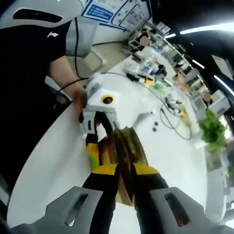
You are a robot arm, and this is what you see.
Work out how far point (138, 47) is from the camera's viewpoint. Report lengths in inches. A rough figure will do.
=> about 121 in
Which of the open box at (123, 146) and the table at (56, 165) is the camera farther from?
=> the table
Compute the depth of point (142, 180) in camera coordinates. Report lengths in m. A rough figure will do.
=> about 0.08 m
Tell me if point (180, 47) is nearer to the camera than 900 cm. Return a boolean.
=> true
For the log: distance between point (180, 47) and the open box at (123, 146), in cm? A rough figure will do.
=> about 617 cm
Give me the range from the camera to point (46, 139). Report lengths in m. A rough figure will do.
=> about 0.22 m
